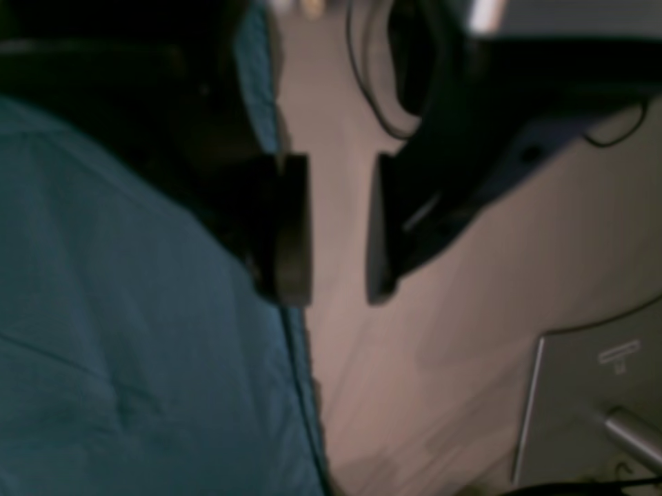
Query: Measure how far the surface at 432,419 and the surface at 325,399 are from each other.
[1] 0.139 m [2] 0.040 m [3] 0.074 m
Result: [1]
Query: Estimate how far the surface at 450,313 lies from the surface at 114,290 in the physical scene.
[1] 0.158 m [2] 0.330 m
Result: [2]
Query: Which is further into the scene, the surface at 251,396 or the surface at 432,419?
[1] the surface at 251,396 [2] the surface at 432,419
Result: [2]
Query: How much distance separates the camera from the surface at 249,328?
[1] 0.186 m [2] 0.332 m
Result: [2]
Query: closer to camera: the surface at 114,290 or the surface at 450,313?
[1] the surface at 450,313 [2] the surface at 114,290
Result: [2]
Query: Has the surface at 249,472 got more than 0.19 m of space between it and the camera?
[1] No [2] Yes
Result: [2]
Query: The surface at 325,399 closer than 0.2 m to the lens?
[1] Yes [2] No
Result: [2]
Query: In the actual world, the surface at 249,472 is how far from the surface at 251,396?
[1] 0.112 m [2] 0.078 m
Result: [2]
